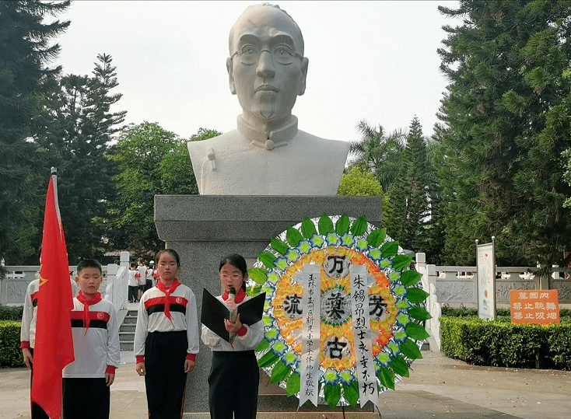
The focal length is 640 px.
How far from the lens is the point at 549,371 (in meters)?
9.46

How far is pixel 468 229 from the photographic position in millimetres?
21062

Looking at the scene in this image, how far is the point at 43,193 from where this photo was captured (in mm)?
23062

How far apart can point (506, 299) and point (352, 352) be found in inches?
535

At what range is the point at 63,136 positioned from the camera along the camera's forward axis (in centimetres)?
3022

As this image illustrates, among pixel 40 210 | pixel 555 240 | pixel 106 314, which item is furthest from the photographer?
pixel 40 210

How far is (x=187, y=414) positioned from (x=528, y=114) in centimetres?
1579

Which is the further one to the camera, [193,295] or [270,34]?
[270,34]

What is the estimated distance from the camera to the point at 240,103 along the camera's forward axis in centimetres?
552

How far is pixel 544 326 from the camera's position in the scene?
9844mm

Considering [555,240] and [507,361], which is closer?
[507,361]

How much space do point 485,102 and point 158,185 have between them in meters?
23.1

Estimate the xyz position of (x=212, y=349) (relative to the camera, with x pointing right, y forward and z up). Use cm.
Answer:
(-42, 370, -81)

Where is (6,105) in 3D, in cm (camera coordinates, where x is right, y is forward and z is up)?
(-757, 1741, 283)

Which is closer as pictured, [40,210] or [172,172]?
[40,210]

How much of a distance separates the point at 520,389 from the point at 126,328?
9.48 m

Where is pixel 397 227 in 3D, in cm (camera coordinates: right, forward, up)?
(564, 3241, -90)

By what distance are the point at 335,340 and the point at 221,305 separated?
109 centimetres

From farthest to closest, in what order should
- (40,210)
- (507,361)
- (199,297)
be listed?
1. (40,210)
2. (507,361)
3. (199,297)

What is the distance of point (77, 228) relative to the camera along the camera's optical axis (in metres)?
28.6

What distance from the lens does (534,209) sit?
17422mm

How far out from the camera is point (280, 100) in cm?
533

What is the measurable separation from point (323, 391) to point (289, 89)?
248cm
